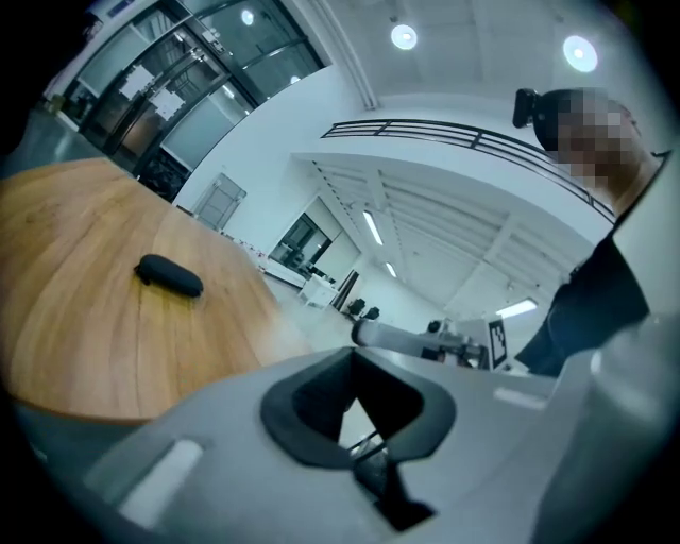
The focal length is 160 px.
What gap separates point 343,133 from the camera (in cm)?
254.0

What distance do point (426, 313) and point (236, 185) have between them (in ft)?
19.374

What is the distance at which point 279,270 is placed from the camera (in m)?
3.971

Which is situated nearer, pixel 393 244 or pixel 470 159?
pixel 470 159

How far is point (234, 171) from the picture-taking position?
223.5 centimetres

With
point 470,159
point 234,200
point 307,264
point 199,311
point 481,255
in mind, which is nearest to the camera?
point 199,311

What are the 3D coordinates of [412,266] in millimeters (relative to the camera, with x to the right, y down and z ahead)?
(1743, -93, 4069)

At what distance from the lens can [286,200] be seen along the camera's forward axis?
319.6 centimetres

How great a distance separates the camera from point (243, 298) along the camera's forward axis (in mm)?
487

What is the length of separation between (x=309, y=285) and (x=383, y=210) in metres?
2.642

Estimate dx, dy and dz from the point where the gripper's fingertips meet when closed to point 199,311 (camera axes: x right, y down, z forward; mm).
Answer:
(-348, 44, 175)

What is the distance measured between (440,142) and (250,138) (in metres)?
2.994

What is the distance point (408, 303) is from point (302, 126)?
5580 millimetres

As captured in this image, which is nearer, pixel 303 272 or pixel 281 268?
pixel 281 268

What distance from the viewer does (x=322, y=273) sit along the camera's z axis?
17.893ft

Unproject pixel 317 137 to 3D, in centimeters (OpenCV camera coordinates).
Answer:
(-64.2, -284.8, 284.3)

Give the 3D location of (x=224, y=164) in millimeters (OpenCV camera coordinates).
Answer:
(-2111, -1827, 2067)

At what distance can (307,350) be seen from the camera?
495 millimetres

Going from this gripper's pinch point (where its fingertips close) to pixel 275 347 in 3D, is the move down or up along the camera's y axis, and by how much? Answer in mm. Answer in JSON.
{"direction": "down", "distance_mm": 163}

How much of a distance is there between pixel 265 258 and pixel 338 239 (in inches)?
101.45

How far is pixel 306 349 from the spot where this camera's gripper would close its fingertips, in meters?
0.464

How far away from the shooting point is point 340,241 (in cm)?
530.9

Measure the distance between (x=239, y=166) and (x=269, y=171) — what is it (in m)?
0.575

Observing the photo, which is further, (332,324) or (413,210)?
(332,324)

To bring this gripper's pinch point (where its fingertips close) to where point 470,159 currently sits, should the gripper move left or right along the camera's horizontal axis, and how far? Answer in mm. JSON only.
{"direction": "right", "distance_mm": 1178}

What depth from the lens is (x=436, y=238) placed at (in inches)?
98.88

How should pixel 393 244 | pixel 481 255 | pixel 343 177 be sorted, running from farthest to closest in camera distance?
pixel 393 244
pixel 343 177
pixel 481 255
